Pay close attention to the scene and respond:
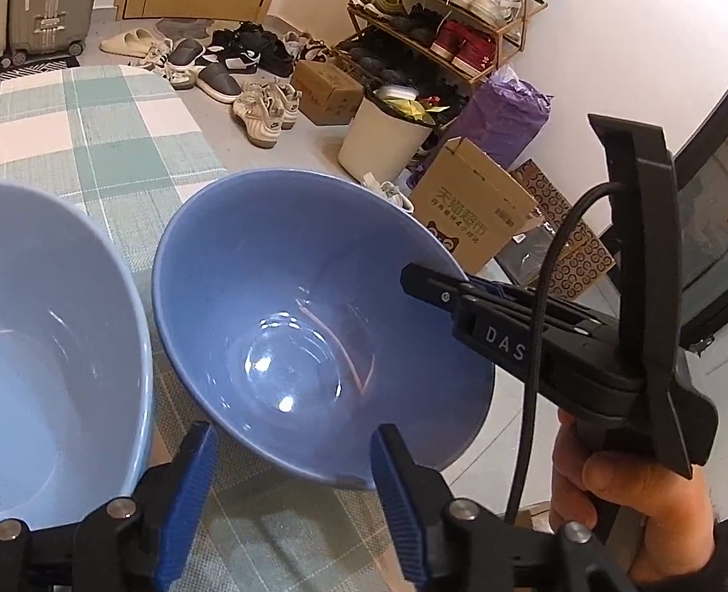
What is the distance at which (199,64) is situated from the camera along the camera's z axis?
1.635 meters

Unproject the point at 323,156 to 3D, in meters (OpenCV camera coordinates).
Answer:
(-0.156, -0.595, 1.605)

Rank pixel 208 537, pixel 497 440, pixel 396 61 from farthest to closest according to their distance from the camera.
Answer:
pixel 396 61, pixel 497 440, pixel 208 537

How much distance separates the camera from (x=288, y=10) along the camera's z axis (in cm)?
250.0

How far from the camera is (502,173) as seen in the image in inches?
54.10

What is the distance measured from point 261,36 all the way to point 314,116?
0.837m

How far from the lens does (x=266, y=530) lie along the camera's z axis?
0.689 ft

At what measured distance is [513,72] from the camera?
1362 mm

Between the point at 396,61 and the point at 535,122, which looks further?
the point at 396,61

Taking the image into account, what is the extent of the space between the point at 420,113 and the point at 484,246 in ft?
1.788

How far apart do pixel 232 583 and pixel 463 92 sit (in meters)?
2.079

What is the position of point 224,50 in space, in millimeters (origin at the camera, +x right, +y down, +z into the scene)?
(-679, -1346, 1725)

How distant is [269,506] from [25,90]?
0.577 m

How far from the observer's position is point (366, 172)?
155.7 centimetres

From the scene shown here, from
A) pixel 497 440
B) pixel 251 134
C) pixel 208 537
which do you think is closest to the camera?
pixel 208 537

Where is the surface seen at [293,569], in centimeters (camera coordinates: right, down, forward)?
(-3.7, 17.2, 20.2)

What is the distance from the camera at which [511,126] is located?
146.5 centimetres

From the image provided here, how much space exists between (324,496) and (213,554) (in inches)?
3.37

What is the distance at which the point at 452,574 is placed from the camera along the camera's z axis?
0.066m

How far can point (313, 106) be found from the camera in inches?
67.40

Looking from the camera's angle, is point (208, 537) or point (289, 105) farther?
point (289, 105)

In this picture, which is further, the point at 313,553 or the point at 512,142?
the point at 512,142

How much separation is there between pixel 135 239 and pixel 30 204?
162 mm
